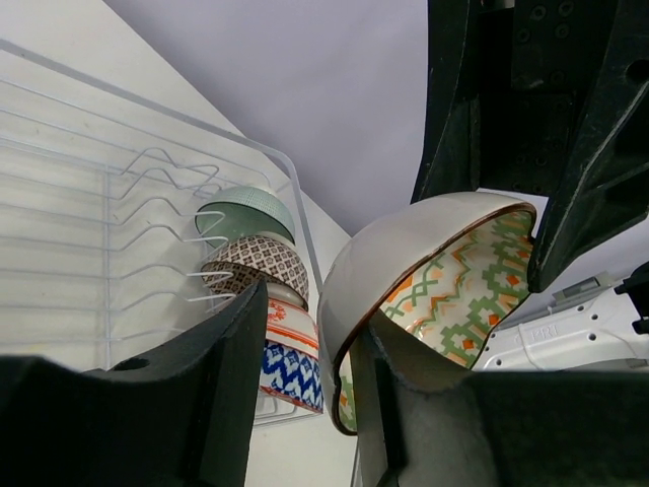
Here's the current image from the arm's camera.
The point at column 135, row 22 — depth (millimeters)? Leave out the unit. 602
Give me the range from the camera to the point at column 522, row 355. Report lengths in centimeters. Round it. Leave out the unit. 47
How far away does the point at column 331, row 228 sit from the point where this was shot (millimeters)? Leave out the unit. 707
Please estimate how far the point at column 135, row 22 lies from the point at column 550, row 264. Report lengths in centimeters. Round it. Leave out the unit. 69
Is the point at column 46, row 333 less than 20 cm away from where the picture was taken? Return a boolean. False
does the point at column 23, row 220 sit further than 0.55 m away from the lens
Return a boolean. False
